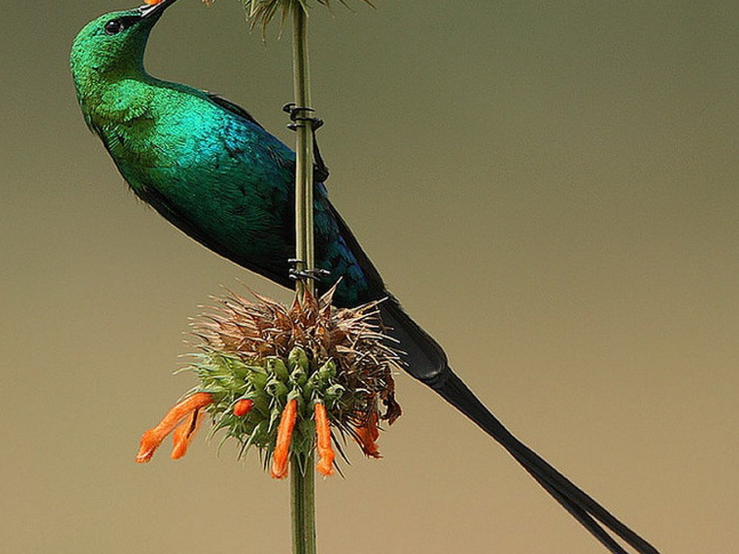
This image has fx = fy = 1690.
**Question:** What's the range from the camera to the orange tubular flower at [170, 423]? In centimeters, please.
**Answer:** 47.3 cm

**Question:** What is the length of the flower head at [286, 380] at its widest or tallest, whichever is longer? In centimeters, please.
**Answer:** 7.1 cm

**Question:** What's the grasp width for the plant stem at [304, 151]? In centimeters, please.
**Answer:** 0.4 cm

